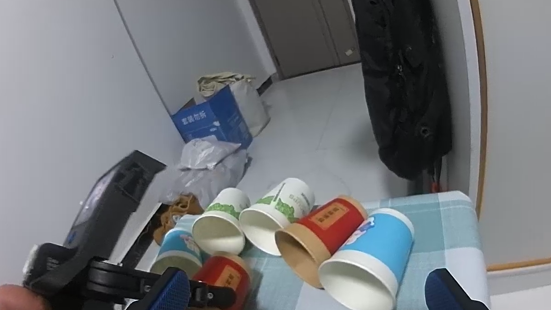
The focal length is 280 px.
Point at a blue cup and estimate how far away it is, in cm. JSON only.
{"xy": [384, 240], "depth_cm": 22.8}
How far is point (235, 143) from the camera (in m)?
1.405
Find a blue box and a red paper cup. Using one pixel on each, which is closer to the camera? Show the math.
Blue box: pixel (218, 116), depth ≈ 137.5 cm
Red paper cup: pixel (310, 240), depth ≈ 24.9 cm
Compare the depths: 24.9 < 137.5
Closer: red paper cup
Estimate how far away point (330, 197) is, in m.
1.067
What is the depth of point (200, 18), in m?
1.634
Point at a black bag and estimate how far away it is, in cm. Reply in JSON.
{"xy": [407, 95], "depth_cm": 44.2}
